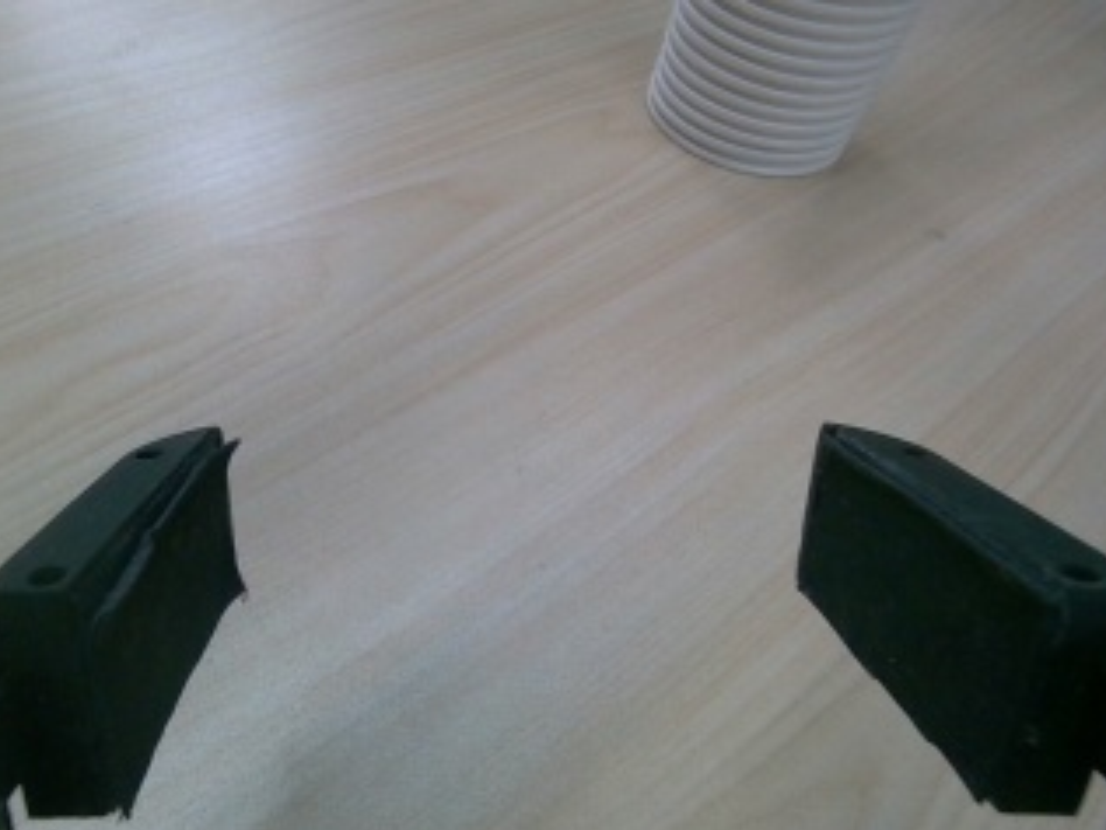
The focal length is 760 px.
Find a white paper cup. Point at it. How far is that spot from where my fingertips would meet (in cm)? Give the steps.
Where the fingertips would meet: at (509, 471), depth: about 11.4 cm
White paper cup: at (771, 64), depth: about 23.1 cm
Forward = object depth - fingertip depth = 23.1 - 11.4 = 11.7 cm
Right of the fingertips: about 9.0 cm
Down from the fingertips: about -11.6 cm
Straight-line distance = sqrt(forward^2 + right^2 + down^2) = sqrt(11.7^2 + 9.0^2 + (-11.6)^2) = 18.8 cm
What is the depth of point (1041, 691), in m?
0.065
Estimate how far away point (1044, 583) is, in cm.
6.5
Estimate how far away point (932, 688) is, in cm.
7.8
